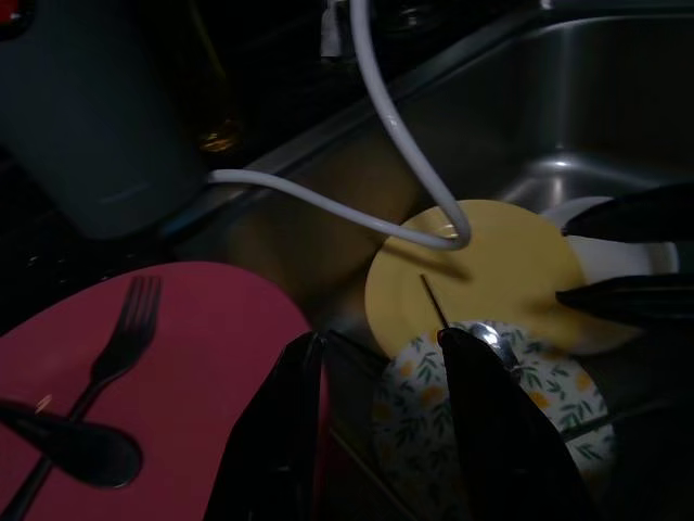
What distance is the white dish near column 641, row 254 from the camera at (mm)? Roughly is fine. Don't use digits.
Three hundred ninety-three millimetres.
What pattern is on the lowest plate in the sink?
It has green leaves and yellow-orange flowers on a white background.
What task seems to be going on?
Handling dishes at a sink
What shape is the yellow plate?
Round
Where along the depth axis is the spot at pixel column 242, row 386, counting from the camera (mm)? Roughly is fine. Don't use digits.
One hundred seventy-nine millimetres.
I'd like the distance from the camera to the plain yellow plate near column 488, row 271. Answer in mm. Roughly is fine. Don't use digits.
Four hundred thirty-six millimetres.
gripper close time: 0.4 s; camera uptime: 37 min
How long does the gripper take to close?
0.4 s
